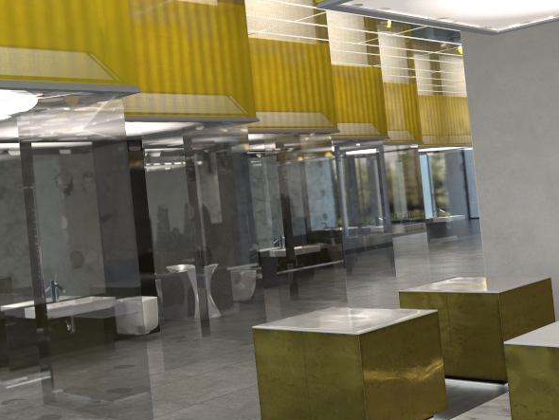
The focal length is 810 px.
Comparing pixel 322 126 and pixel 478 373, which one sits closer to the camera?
pixel 478 373

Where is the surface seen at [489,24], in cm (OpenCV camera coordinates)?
(218, -200, 944)

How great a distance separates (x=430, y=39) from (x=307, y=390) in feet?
45.0

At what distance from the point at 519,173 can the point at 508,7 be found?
17.0 ft

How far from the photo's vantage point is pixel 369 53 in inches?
846

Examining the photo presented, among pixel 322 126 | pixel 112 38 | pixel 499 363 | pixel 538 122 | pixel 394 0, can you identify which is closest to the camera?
pixel 394 0

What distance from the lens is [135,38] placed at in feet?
40.1

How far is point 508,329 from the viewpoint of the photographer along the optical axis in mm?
10556

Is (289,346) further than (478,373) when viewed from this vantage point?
No

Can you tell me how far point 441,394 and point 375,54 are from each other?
13881 mm

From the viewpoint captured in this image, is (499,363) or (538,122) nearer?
(499,363)

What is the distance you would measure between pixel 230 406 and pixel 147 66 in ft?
17.5

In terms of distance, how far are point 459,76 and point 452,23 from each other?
19.8 metres

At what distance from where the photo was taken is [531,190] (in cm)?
1332

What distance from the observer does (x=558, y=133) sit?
42.8 feet

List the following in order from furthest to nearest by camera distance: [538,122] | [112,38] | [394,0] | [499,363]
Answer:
[538,122]
[499,363]
[112,38]
[394,0]

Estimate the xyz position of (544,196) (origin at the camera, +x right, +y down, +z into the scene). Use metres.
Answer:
(3.78, -0.20, 13.22)

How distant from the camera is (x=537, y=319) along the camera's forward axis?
11235 millimetres

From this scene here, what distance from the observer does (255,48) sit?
1707cm

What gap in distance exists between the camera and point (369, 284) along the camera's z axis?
2243cm

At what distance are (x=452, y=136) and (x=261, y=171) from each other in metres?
13.2

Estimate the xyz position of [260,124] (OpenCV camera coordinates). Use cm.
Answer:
(-43, -176, 1703)

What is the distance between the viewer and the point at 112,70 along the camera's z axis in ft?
29.4
